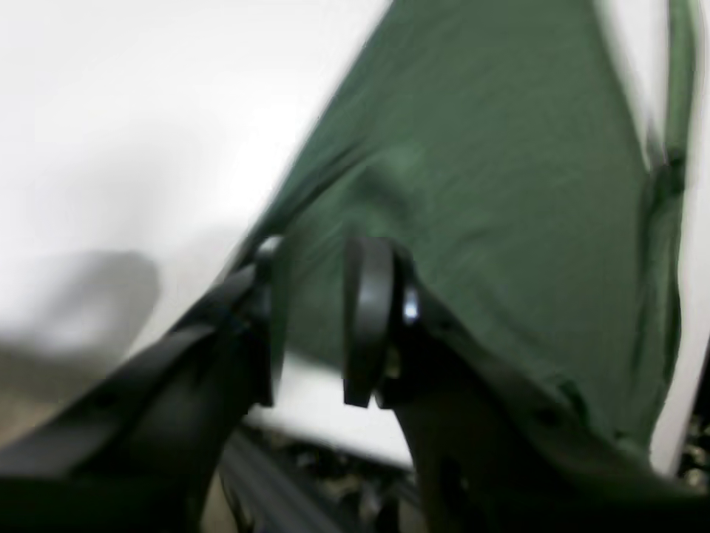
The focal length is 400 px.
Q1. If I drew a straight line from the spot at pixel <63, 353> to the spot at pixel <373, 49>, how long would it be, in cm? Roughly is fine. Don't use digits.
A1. twenty-one centimetres

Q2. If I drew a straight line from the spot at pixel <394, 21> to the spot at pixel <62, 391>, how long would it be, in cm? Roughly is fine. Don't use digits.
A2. twenty-four centimetres

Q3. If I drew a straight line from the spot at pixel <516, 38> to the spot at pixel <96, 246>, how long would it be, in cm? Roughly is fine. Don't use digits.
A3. thirty-one centimetres

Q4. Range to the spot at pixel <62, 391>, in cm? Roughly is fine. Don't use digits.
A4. fifteen centimetres

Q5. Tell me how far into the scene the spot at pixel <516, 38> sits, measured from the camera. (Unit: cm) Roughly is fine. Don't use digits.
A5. thirty centimetres

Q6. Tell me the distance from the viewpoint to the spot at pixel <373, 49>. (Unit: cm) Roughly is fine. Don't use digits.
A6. twenty-two centimetres

